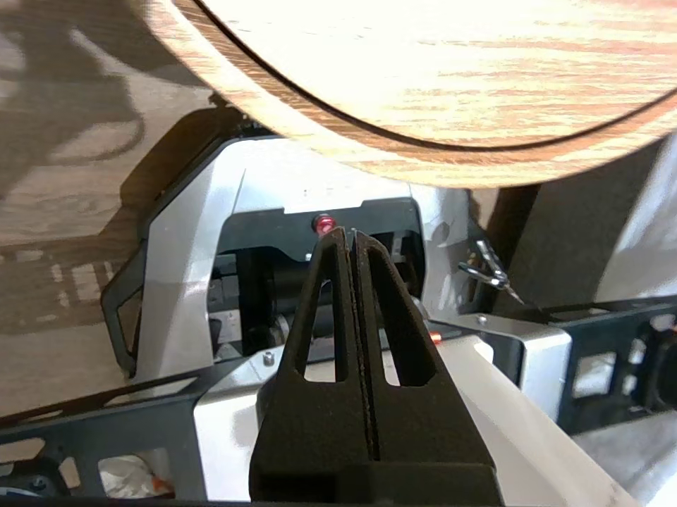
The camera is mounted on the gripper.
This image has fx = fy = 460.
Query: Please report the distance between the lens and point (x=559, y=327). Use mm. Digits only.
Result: 468
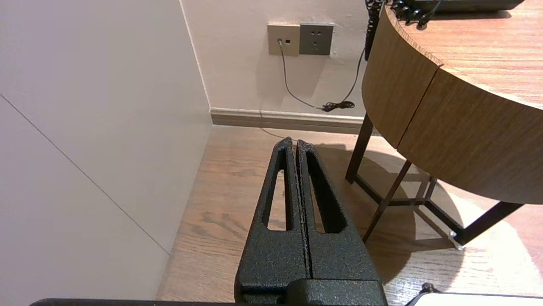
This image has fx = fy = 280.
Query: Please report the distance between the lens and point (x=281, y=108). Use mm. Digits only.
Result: 1100
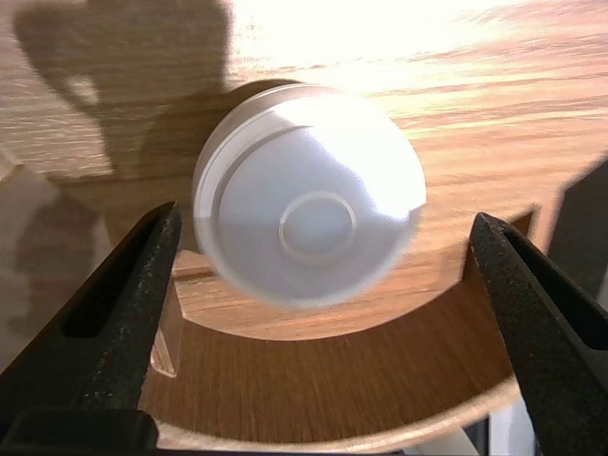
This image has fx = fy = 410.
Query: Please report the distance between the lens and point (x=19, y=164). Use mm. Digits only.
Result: 158
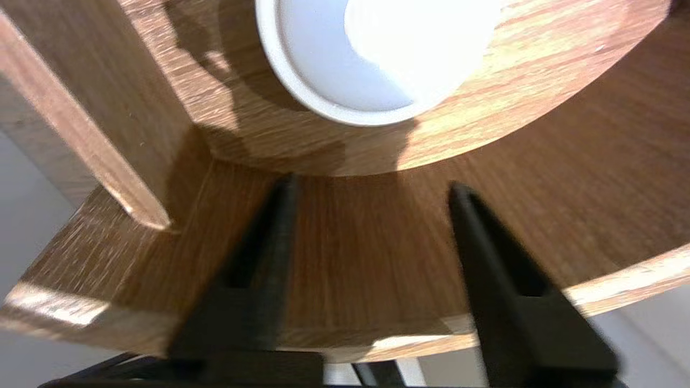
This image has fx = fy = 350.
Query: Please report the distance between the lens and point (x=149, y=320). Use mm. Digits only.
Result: 113
